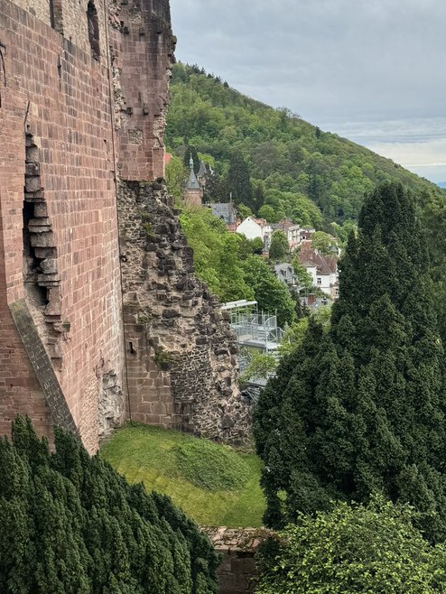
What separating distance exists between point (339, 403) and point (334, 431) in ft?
1.50

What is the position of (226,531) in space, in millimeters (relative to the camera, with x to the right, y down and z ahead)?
(80, 4274, 12380)

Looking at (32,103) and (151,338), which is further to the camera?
(151,338)

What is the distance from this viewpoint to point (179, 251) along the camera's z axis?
17.8m

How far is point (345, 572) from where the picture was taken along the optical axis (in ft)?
27.0

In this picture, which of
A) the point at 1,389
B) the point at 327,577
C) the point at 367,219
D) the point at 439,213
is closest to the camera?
the point at 327,577

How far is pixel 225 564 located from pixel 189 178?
55.7 m

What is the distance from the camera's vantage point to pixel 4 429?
10.6 metres

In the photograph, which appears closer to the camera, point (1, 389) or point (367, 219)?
point (1, 389)

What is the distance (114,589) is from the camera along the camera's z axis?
767 centimetres

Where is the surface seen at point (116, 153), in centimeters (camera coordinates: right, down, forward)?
(-277, -378, 1757)

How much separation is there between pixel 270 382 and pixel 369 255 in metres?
3.25

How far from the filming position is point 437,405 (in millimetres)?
11818

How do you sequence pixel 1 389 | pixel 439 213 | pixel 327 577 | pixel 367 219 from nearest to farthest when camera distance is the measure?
pixel 327 577 < pixel 1 389 < pixel 367 219 < pixel 439 213

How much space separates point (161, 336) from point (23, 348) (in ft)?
24.8

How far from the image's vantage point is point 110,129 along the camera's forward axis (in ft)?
55.5

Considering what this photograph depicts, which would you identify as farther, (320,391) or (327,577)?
(320,391)

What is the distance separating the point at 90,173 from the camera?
1506cm

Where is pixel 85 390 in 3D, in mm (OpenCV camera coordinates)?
(-2927, 1992, 14701)

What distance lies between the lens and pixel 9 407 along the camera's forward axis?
10622 mm

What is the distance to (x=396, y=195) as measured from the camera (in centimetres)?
1360

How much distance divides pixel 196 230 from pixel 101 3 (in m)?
23.6

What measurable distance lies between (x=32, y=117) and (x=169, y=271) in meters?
6.98
